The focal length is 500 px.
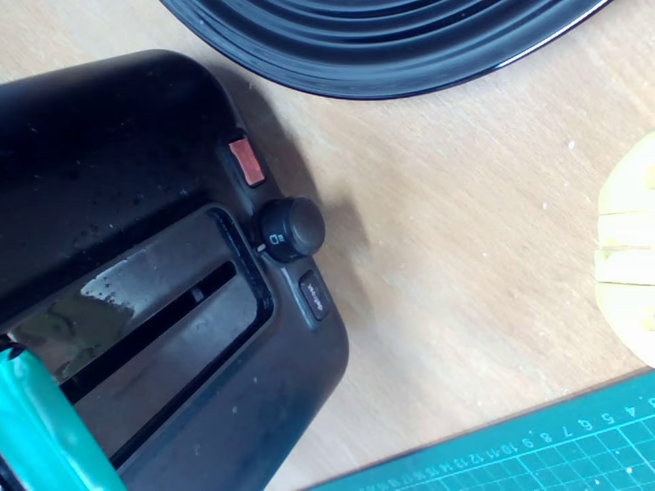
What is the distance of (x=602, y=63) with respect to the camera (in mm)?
235

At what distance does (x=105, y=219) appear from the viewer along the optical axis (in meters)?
0.213

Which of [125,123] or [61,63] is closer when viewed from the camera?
[125,123]

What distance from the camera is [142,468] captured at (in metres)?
0.197

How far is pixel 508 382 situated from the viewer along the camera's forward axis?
33.1cm

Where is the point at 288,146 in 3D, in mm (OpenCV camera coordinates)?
(-26, -66, 337)

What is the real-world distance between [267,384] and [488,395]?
6.45 inches

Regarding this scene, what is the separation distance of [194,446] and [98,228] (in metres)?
0.102

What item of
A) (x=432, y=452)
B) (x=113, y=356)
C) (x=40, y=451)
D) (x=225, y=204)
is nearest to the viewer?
(x=40, y=451)

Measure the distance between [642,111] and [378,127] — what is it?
130mm

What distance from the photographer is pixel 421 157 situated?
0.294 m

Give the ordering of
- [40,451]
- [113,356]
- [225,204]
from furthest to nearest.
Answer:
[225,204], [113,356], [40,451]

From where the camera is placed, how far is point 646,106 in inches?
9.17

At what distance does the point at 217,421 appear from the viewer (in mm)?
232

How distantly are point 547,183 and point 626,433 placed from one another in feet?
0.528

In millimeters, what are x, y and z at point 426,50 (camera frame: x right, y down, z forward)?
(47, -94, 250)

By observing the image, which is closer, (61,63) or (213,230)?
(213,230)

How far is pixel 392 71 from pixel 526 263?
130mm

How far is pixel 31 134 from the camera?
0.199m

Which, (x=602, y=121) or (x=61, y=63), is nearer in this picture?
(x=602, y=121)

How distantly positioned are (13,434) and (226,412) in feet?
0.339

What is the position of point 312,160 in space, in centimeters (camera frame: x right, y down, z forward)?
(-1.0, -5.5, 33.2)

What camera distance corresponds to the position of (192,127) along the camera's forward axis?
0.266 m
